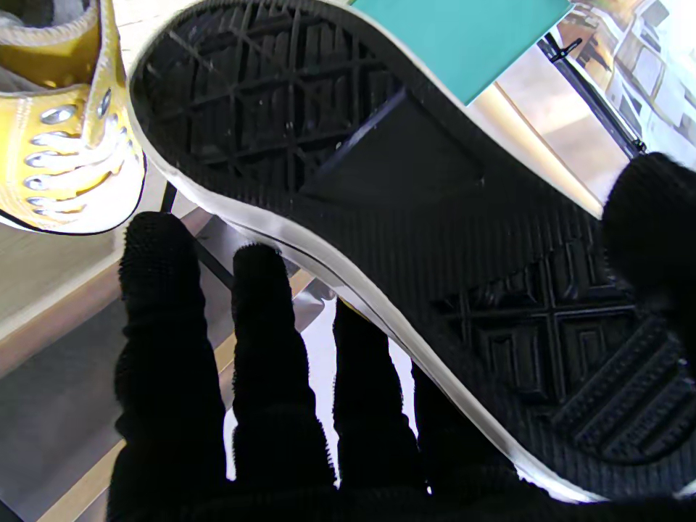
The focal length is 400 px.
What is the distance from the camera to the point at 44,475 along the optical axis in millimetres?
385

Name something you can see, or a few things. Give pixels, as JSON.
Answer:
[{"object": "black sole", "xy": [402, 210]}]

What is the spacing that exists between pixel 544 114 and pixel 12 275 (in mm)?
1197

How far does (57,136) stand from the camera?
14.0 cm

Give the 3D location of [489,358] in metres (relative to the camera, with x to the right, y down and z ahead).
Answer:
(0.029, 0.020, 0.080)

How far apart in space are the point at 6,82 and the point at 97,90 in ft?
0.078

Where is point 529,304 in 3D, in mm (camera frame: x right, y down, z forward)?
(37, 9, 80)

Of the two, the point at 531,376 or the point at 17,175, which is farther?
the point at 17,175

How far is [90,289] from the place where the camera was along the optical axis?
0.457 m

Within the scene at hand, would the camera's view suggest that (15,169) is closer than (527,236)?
No

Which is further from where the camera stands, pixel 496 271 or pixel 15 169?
pixel 15 169

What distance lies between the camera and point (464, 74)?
38.9 cm

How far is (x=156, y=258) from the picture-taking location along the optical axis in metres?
0.086

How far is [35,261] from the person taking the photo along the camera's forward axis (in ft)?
1.066

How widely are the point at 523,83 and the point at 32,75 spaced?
1.203 m

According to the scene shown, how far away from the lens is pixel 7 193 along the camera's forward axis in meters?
0.165

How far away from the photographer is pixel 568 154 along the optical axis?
3.442ft
